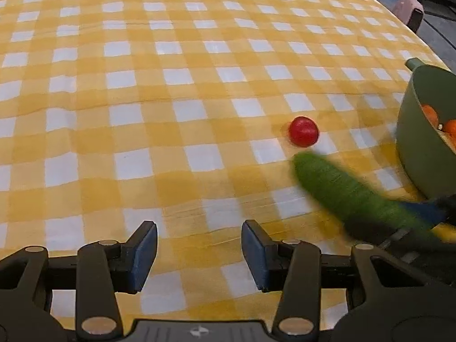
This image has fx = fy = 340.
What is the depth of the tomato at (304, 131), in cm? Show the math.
Real size ≈ 3.1 cm
Opposite edges: (289, 139), (317, 125)
Apparent size = sqrt((317 - 289)^2 + (139 - 125)^2) = 31 px
Distance from the camera = focal length * real size / apparent size = 340 * 3.1 / 31 = 34.0 cm
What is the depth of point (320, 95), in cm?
38.3
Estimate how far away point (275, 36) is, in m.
0.459
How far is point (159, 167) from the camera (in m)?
0.285
